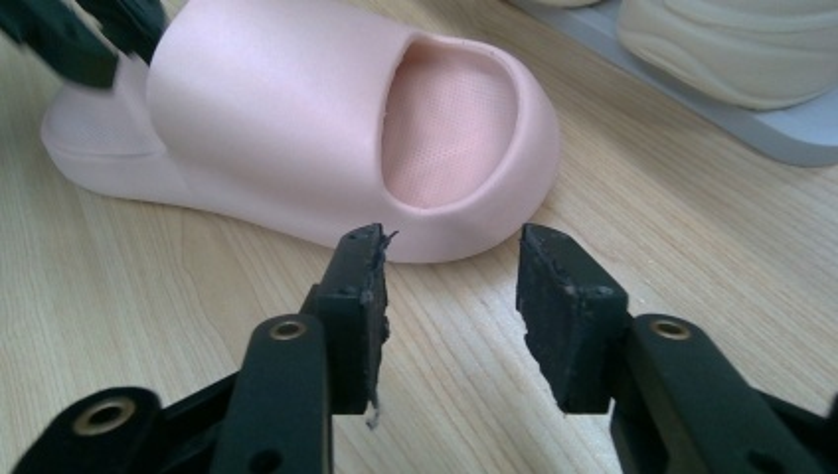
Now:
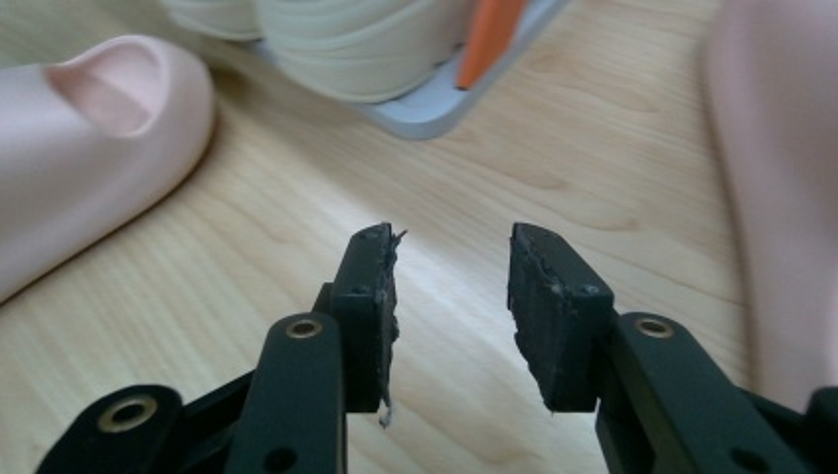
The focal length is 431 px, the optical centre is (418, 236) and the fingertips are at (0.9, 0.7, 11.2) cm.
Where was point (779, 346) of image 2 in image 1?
out of view
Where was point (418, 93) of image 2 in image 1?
[814, 107]
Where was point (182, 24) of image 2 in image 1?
out of view
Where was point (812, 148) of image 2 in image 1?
out of view
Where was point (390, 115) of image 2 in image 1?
[776, 128]
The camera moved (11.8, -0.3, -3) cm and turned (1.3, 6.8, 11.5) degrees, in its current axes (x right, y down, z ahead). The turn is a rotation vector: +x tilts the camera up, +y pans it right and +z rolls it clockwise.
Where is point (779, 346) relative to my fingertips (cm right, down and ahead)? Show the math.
Match in image 1: out of view, so can't triangulate
Estimated depth ≈ 13.7 cm
Right of the camera = (x − centre x) × depth ÷ focal length = (779 − 418) × 13.7 ÷ 431 = 11.5 cm
Down from the camera = (y − centre y) × depth ÷ focal length = (346 − 236) × 13.7 ÷ 431 = 3.5 cm
Offset = (right, down, depth) − fingertips = (11.5, 3.5, 13.7) − (0.9, 0.7, 11.2) = (10.6, 2.8, 2.5) cm
If I closed now, would that point be between the fingertips? no
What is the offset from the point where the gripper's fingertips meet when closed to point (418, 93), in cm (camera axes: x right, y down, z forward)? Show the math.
Match in image 1: (814, 107)
Lens distortion: small
Corrected for the turn = (814, 107) rotated by (-1.3, -6.8, -11.5) degrees = (698, 64)
Disparity in x = 698 − 418 = 280 px
Pixels from centre = 698 − 418 = 280 px
Depth = (focal length × move right − pixels from centre × move ahead) ÷ disparity = (431 × 11.8 − 280 × (-3)) ÷ 280 = (5085.8 − (-840)) ÷ 280 = 5925.8 ÷ 280 = 21.2 cm
Right of the camera = (x − centre x) × depth ÷ focal length = (418 − 418) × 21.2 ÷ 431 = 0.0 cm
Down from the camera = (y − centre y) × depth ÷ focal length = (93 − 236) × 21.2 ÷ 431 = -7.0 cm
Offset = (right, down, depth) − fingertips = (0.0, -7.0, 21.2) − (0.9, 0.7, 11.2) = (-0.9, -7.7, 10.0) cm
If I closed now, would that point be between the fingertips? no
